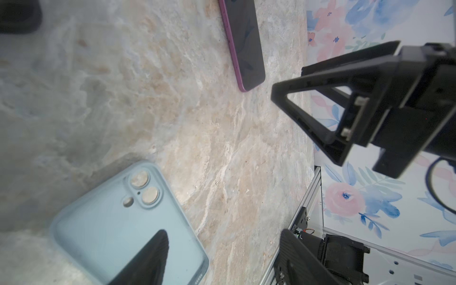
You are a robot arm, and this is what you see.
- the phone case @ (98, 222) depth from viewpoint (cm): 12
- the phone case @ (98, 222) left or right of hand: left
